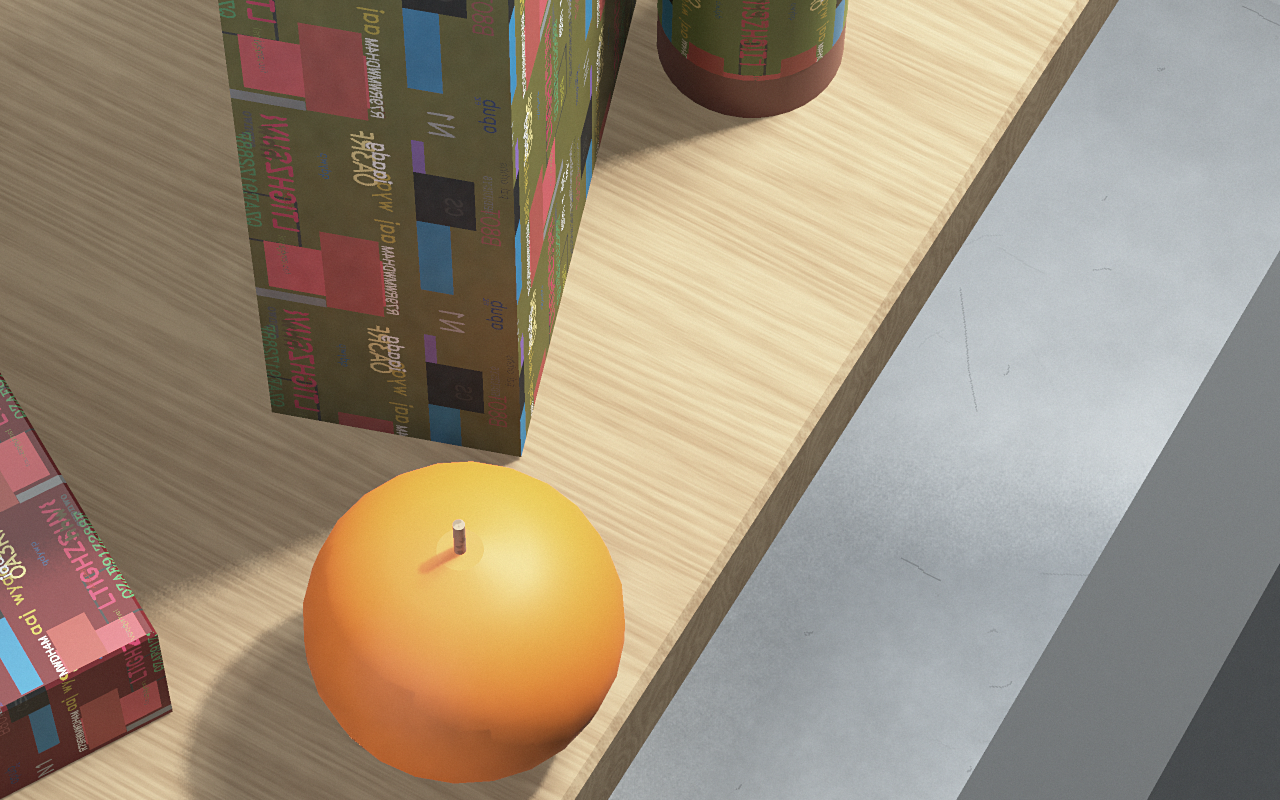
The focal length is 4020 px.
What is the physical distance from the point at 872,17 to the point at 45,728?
0.269 meters

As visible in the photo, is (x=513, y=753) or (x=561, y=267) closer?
(x=513, y=753)

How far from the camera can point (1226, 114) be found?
168.3 centimetres

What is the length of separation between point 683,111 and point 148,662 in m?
0.197

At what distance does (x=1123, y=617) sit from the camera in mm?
500

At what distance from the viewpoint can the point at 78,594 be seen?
2.728ft

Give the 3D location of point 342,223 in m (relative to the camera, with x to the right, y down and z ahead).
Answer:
(-0.061, -0.036, 0.824)

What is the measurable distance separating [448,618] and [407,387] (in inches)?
3.40

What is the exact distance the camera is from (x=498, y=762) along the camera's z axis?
0.819m

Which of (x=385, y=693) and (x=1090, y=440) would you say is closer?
(x=385, y=693)

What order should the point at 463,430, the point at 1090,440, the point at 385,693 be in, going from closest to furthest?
the point at 385,693 < the point at 463,430 < the point at 1090,440

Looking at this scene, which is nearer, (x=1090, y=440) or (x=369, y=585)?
(x=369, y=585)

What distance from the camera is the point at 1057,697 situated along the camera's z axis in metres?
0.494

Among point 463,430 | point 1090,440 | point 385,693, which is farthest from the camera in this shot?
point 1090,440

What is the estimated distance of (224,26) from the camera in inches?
30.45

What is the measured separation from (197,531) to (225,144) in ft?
0.339

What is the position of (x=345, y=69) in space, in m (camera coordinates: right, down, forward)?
(-0.057, -0.064, 0.778)

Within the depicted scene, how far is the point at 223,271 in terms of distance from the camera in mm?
917

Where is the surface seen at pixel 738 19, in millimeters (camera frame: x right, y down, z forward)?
(22, -86, 908)

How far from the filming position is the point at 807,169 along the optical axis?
0.933 meters

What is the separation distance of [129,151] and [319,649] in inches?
6.54

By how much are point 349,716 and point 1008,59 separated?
0.800 ft

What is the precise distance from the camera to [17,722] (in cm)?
82.5
